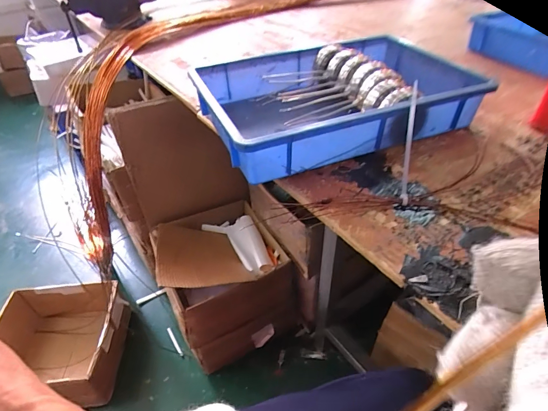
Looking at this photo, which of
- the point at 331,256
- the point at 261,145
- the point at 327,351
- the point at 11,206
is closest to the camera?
the point at 261,145

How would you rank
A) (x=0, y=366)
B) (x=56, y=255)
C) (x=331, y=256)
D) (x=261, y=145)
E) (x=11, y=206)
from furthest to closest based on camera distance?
(x=11, y=206) > (x=56, y=255) > (x=331, y=256) > (x=261, y=145) > (x=0, y=366)

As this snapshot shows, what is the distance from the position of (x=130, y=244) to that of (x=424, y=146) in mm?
1304

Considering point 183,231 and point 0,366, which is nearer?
point 0,366

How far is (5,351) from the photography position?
0.923ft

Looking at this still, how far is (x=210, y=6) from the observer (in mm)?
1230

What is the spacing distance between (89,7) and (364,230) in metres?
1.120

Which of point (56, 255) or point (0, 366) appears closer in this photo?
point (0, 366)

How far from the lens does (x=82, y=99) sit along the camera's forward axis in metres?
1.283

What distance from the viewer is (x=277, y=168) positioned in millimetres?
481

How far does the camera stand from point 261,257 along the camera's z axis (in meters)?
1.013

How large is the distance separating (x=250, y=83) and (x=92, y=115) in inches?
20.84

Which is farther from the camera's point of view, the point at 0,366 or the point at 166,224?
the point at 166,224

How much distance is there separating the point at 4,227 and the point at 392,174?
1787 millimetres

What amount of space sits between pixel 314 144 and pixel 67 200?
151.8cm

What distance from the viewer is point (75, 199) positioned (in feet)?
5.308

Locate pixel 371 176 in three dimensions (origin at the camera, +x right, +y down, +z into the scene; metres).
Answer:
(0.138, -0.041, 0.493)

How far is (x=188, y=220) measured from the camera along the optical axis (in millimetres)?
1086

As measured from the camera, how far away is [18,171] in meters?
1.895

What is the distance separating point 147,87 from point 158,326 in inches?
37.88

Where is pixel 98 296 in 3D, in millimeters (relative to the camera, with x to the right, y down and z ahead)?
(-567, 295, 1129)

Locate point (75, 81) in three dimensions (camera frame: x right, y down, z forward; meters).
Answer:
(-0.740, -0.461, 1.302)

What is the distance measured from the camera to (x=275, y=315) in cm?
103.0
